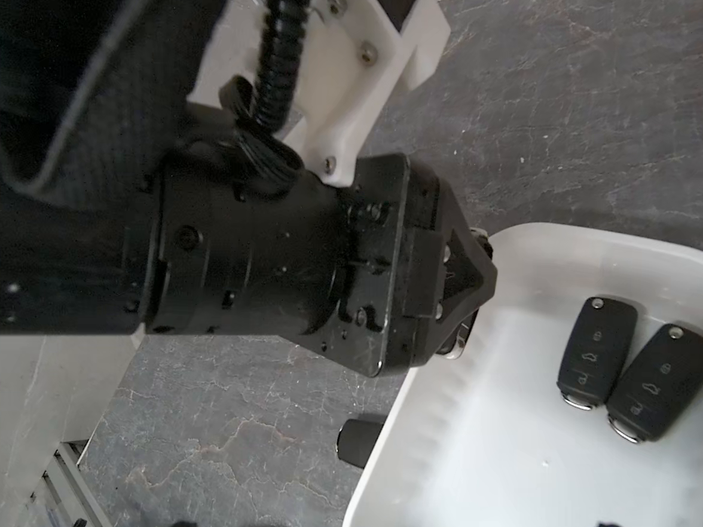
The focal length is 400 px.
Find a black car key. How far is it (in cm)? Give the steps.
Pixel: (667, 374)
Edge pixels: (622, 436), (695, 333)
Size in the image = sqrt((695 - 622)^2 + (436 - 333)^2) = 126 px
Real size ≈ 6.9 cm
Distance from the camera = focal length * real size / size in the image = 400 * 6.9 / 126 = 21.9 cm
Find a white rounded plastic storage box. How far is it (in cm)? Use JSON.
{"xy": [495, 476], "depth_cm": 27.0}
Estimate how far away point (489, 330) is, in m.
0.301
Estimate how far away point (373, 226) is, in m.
0.131
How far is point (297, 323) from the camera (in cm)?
13.5
